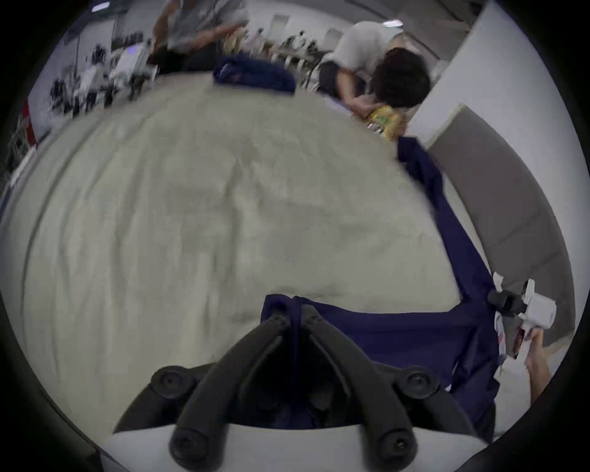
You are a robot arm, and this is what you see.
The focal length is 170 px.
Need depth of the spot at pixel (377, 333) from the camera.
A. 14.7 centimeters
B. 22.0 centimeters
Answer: A.
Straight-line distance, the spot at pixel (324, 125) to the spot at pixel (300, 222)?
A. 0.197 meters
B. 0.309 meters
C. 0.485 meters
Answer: B.
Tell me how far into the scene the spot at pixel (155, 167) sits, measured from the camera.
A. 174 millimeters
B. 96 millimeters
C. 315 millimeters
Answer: A.
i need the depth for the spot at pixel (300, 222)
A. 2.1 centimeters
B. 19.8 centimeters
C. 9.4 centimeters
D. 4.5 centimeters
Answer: B.
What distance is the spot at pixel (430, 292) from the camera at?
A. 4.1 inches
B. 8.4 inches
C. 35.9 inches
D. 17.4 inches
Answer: B.
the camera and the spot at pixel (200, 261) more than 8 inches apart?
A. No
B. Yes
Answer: A.
